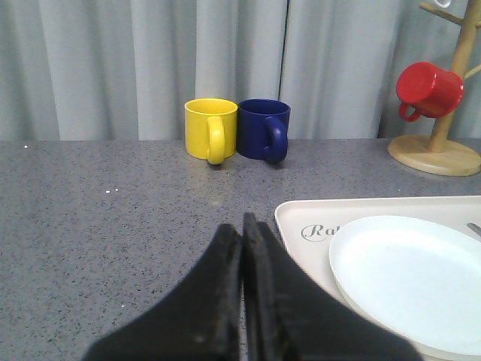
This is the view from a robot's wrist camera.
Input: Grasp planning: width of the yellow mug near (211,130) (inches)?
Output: Just about 3.2 in.
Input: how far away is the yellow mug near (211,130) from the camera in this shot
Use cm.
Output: Approximately 55.9 cm.
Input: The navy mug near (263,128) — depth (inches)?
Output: The camera is 23.1 in from the navy mug near (263,128).
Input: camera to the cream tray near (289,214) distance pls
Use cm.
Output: The camera is 47.1 cm from the cream tray near (289,214).
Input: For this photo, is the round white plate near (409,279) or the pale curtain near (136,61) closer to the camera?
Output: The round white plate.
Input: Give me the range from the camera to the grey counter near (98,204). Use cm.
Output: Around 48.1 cm.
